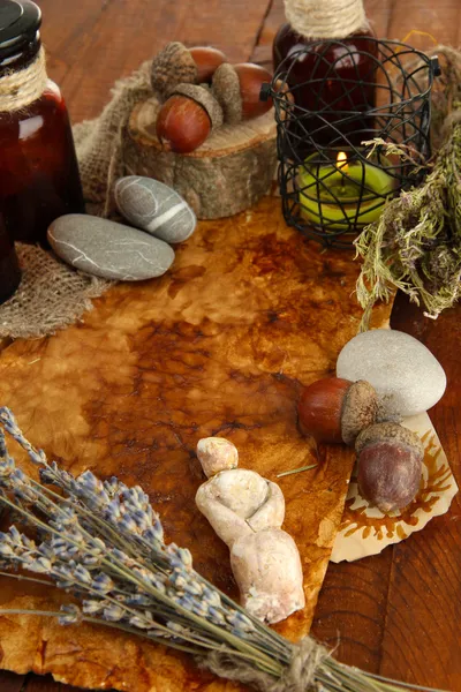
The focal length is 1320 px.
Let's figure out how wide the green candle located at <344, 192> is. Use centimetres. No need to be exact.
4 cm

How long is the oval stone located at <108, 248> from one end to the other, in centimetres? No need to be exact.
5 cm

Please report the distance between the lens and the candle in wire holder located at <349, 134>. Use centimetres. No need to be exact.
50 cm

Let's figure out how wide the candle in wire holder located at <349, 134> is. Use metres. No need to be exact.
0.07 m

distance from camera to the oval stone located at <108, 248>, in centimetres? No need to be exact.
52 cm

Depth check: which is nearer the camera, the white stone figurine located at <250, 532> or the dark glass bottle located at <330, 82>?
the white stone figurine

